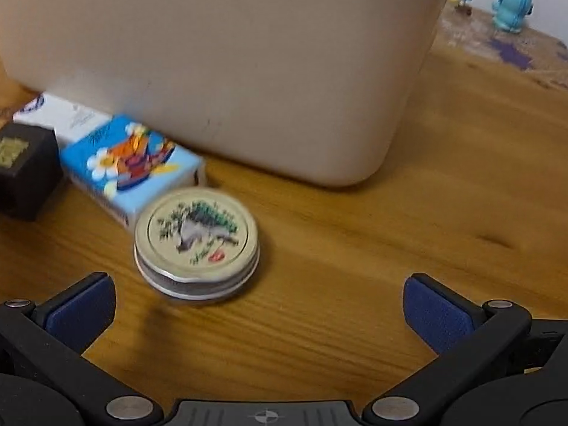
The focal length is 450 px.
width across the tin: 53 millimeters
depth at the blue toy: 489 millimeters
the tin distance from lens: 184 millimeters
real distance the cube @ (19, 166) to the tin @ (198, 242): 94 millimeters
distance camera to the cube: 192 millimeters
